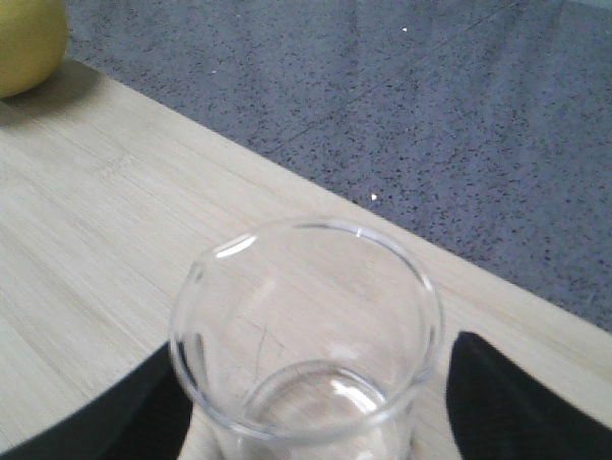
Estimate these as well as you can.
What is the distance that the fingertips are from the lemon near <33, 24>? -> 8.9 in
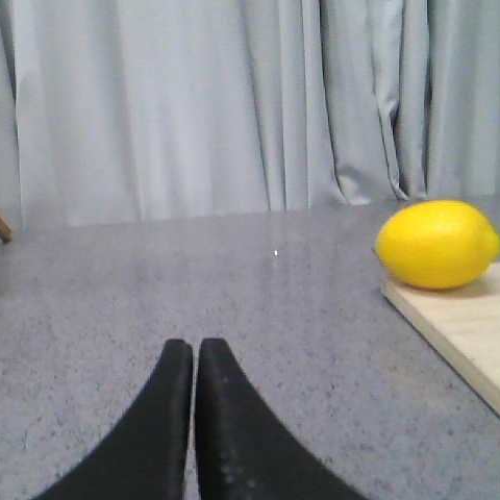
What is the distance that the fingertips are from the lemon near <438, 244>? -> 12.3 in
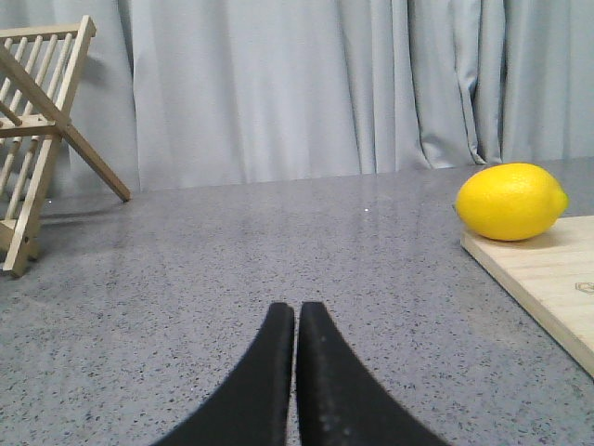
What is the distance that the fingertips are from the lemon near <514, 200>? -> 12.3 in
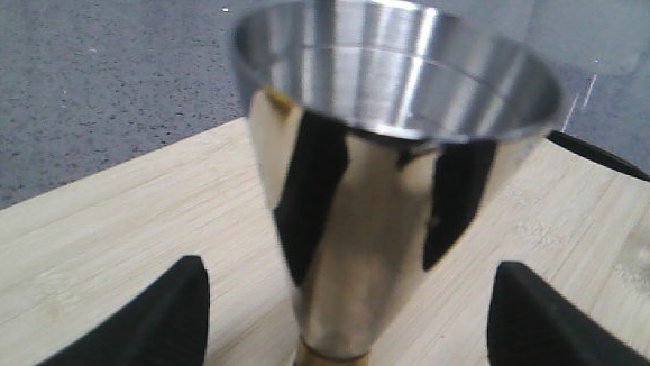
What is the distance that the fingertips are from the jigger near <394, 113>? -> 1.6 in
